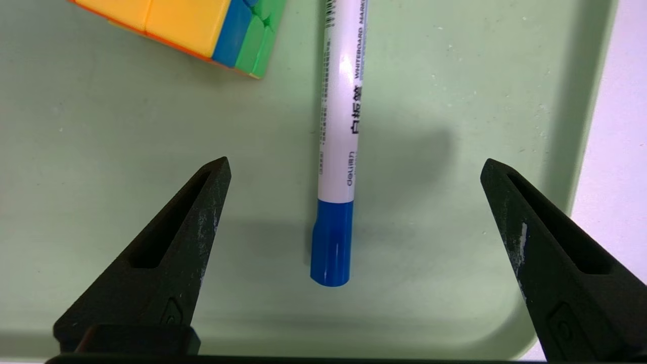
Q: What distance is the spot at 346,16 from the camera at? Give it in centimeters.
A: Approximately 12.3 cm
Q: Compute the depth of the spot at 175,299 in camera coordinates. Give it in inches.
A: Approximately 2.9 in
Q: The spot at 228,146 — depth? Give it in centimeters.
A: Approximately 14.5 cm
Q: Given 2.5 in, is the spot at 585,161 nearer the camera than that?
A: No
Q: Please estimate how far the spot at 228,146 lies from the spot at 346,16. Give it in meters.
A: Approximately 0.073 m
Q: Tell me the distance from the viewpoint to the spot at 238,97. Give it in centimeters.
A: Approximately 14.1 cm
